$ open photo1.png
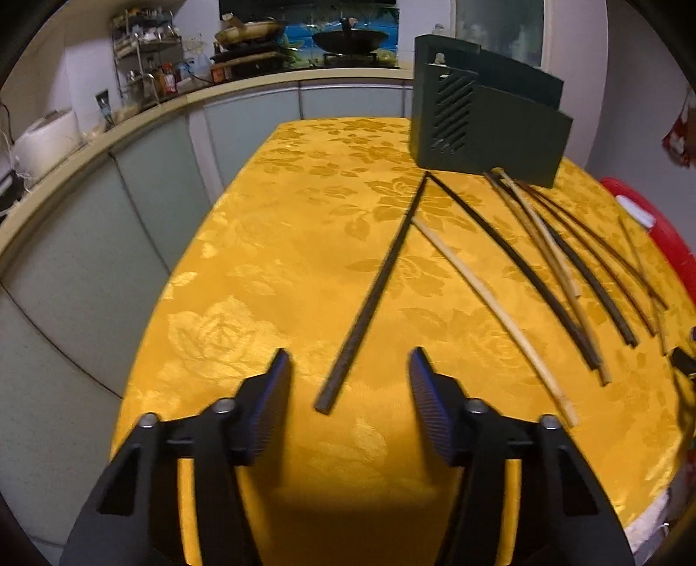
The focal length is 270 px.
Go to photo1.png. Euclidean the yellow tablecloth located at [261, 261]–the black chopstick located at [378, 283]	8 cm
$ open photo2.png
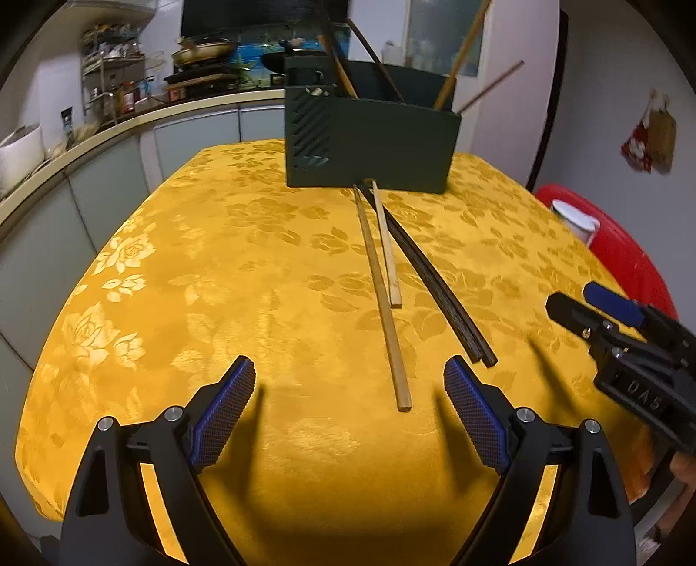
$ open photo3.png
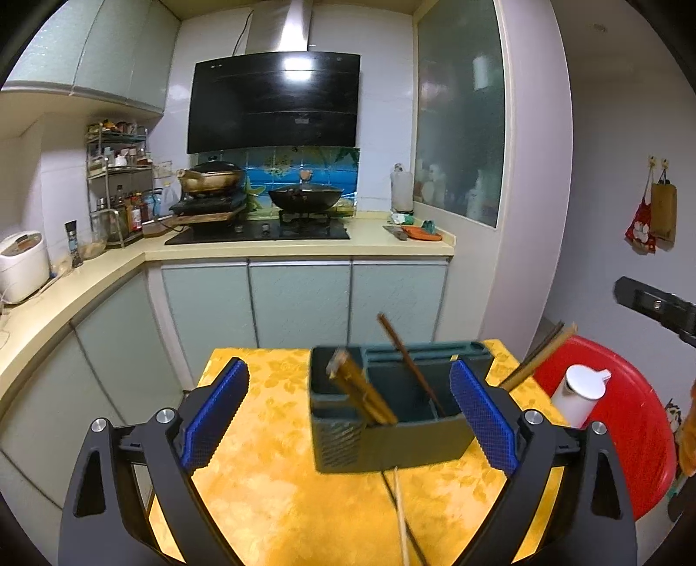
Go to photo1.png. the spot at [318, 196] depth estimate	24 cm
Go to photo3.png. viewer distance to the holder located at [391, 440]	26 cm
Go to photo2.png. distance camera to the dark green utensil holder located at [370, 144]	28 cm
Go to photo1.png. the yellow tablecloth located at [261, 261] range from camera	18 cm
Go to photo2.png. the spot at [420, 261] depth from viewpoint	21 cm
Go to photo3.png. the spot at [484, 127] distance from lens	68 cm
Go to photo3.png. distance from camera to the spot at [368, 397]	19 cm
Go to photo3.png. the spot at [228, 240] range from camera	90 cm
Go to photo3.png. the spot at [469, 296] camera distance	87 cm
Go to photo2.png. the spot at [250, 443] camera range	11 cm
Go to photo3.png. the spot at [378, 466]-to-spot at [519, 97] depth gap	21 cm
